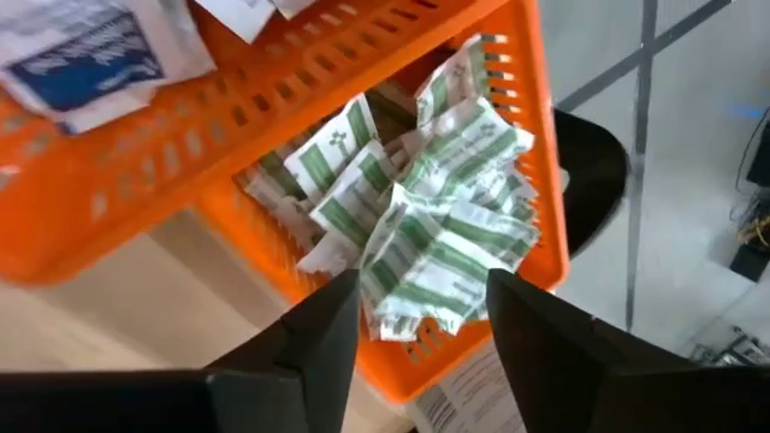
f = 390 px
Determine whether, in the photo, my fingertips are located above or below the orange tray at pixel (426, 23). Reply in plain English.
The fingertips appear below the orange tray at pixel (426, 23) in the photo.
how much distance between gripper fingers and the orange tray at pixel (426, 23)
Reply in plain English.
Distance from the fingertips to the orange tray at pixel (426, 23): 6.9 centimetres.
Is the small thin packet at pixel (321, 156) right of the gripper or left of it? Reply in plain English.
The small thin packet at pixel (321, 156) lies to the gripper's left.
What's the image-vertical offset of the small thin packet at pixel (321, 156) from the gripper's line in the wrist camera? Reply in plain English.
Seen from the wrist camera, the small thin packet at pixel (321, 156) sits off the gripper axis vertically, at 3.1 centimetres up.
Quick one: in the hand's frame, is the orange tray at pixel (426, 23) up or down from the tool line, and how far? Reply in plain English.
The up/down move of the end effector in its own frame that lines it up with the orange tray at pixel (426, 23) is 6.7 centimetres up.
